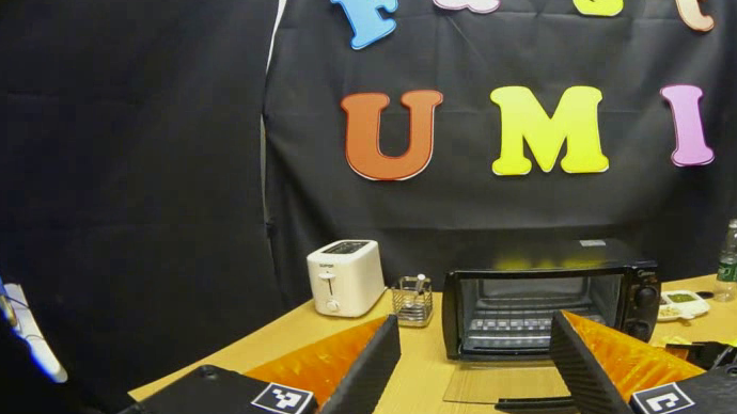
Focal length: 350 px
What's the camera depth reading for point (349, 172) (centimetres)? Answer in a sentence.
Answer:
The camera depth at point (349, 172) is 98.8 cm.
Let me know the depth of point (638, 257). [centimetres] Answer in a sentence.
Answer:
In this image, the depth of point (638, 257) is roughly 38.3 cm.
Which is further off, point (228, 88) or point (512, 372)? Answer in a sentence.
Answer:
Seen from the camera, of point (228, 88) and point (512, 372) the further one is point (228, 88).
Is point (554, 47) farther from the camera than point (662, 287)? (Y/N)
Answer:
Y.
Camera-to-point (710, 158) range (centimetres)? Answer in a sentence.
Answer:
Seen from the camera, point (710, 158) lies at a depth of 57.5 cm.
